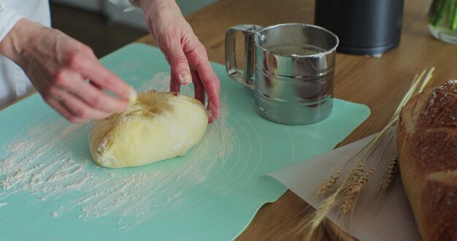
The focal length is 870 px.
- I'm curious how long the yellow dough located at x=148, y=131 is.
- Approximately 17.2 cm
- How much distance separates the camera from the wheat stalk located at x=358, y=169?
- Approximately 112.1 cm
